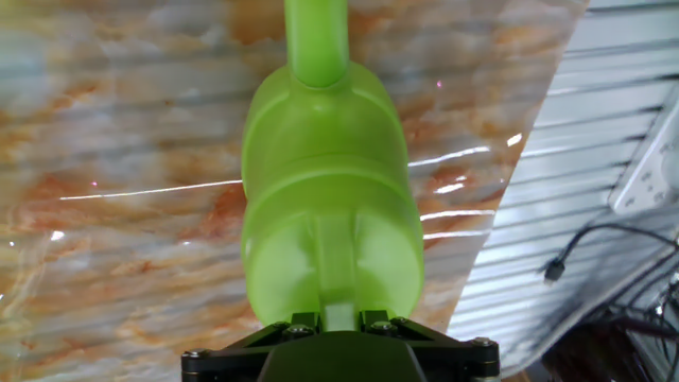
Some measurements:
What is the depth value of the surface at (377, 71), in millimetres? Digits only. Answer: 401
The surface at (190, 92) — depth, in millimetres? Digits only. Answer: 370
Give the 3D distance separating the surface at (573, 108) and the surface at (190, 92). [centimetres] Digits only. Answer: 37.7
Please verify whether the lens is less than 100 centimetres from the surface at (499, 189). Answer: Yes
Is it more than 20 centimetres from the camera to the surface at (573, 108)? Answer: Yes
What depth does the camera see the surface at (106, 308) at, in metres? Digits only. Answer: 0.529
